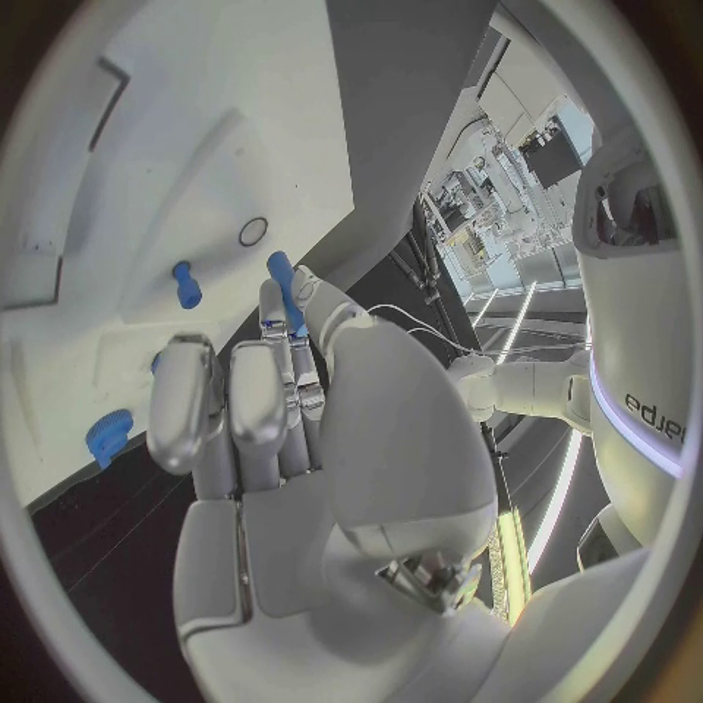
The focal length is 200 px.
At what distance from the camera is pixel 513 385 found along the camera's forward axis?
0.314m

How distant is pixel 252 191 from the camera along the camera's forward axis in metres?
0.092

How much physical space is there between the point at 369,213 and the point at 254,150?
20.4 cm

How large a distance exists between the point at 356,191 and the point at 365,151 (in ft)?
0.152

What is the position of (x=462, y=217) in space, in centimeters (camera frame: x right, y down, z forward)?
(208.1, -189.3, 283.2)

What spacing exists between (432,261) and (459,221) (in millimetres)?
3252

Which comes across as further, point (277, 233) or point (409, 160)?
point (409, 160)

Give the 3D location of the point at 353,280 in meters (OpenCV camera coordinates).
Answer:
(0.027, -0.165, 0.565)

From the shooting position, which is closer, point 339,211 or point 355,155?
point 355,155

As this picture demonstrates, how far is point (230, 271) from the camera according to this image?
0.438 ft

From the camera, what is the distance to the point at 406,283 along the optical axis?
25.01 inches

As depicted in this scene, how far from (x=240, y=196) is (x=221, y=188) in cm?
1.5

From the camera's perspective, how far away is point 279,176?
0.099 m

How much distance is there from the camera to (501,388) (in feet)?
1.104

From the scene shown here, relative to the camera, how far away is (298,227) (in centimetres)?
16.0

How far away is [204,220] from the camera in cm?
8.1

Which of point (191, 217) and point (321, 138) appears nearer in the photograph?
point (191, 217)

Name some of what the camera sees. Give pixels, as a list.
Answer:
- slim blue peg (283, 289)
